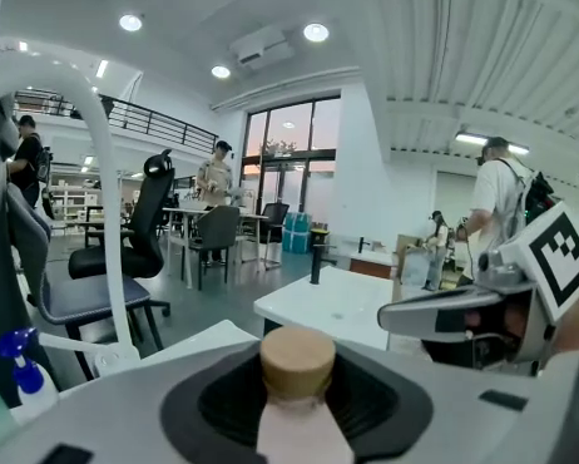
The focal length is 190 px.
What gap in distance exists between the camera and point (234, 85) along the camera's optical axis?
5053 millimetres

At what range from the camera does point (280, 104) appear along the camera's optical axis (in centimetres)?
530.0

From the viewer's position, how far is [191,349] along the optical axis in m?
0.289

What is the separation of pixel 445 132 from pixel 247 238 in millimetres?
3645

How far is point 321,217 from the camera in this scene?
16.273 ft

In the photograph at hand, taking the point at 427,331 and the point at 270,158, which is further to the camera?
the point at 270,158

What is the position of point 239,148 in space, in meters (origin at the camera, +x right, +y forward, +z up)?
(-1.595, 5.815, 2.720)

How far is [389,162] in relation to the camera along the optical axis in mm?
3914

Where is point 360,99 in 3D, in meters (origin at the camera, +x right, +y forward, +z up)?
(1.736, 4.075, 3.334)

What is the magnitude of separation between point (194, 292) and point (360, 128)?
4.729 metres

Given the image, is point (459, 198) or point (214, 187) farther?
point (459, 198)

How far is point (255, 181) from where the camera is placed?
19.073 ft

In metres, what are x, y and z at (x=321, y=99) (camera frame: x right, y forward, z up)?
(0.894, 4.828, 3.807)

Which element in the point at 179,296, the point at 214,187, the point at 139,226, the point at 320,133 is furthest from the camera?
the point at 320,133

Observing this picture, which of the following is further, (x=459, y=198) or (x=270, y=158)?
(x=270, y=158)

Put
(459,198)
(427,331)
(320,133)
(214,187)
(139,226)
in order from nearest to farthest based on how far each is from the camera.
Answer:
(427,331)
(139,226)
(214,187)
(459,198)
(320,133)

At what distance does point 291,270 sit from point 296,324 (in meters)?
2.214

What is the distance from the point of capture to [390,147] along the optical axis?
3455 mm

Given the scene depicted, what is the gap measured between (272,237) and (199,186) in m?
1.272

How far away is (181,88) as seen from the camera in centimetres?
443.7

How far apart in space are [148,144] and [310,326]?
5967mm

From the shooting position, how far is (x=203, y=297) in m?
1.471

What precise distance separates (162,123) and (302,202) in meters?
4.596
